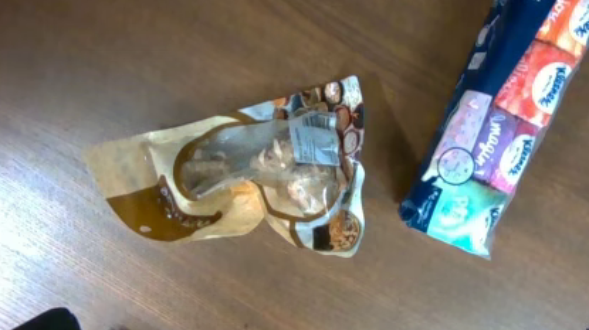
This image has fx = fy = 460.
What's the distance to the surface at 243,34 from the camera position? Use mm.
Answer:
About 391 mm.
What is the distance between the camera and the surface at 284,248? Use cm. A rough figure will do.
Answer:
About 41 cm.
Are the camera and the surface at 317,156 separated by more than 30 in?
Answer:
No.
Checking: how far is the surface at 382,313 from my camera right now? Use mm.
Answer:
About 405 mm.
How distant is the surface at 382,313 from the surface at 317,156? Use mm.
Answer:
About 161 mm.
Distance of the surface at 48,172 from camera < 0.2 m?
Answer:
No.
